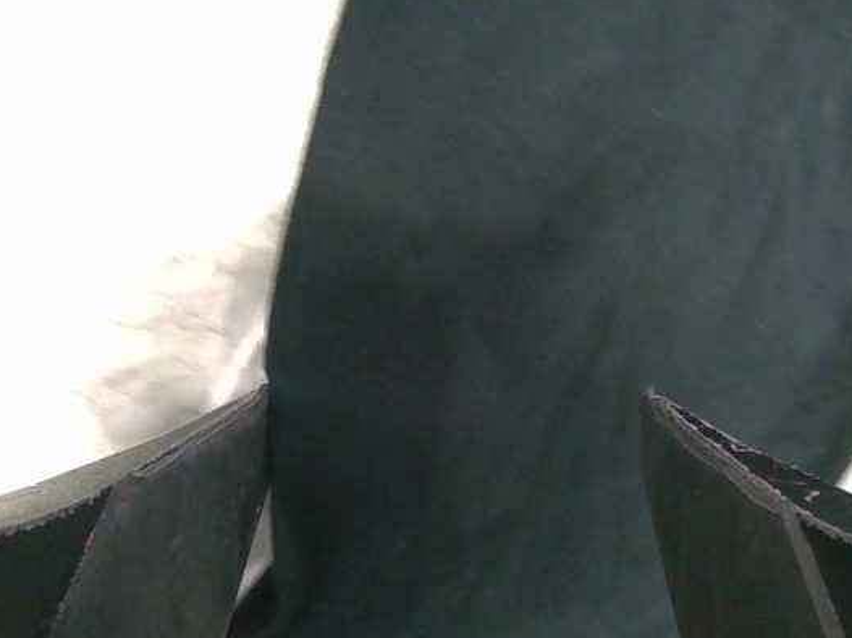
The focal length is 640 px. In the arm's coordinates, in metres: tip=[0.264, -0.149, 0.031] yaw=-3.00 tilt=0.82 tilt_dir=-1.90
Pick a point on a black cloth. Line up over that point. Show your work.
Black cloth: at (610, 167)
Going straight down, the gripper lands at: (434, 393)
Error right in the picture: about 0.050 m
Error up in the picture: about 0.059 m
Picture right, in the arm's axes = (cos(yaw), sin(yaw)) = (cos(-3.00), sin(-3.00)) = (-0.990, -0.141)
Picture up, in the arm's axes = (-sin(yaw), cos(yaw)) = (0.141, -0.990)
Move = error right * picture right + error up * picture up = 0.050 * (-0.990, -0.141) + 0.059 * (0.141, -0.990) = (-0.041, -0.065) m
Goal = tip + move = (0.264, -0.149) + (-0.041, -0.065) = (0.223, -0.214) m
Distance to move = sqrt((-0.041)^2 + (-0.065)^2) = 0.077 m
Lined up before the move (within 0.02 m)? 0.077 >= 0.02, so no
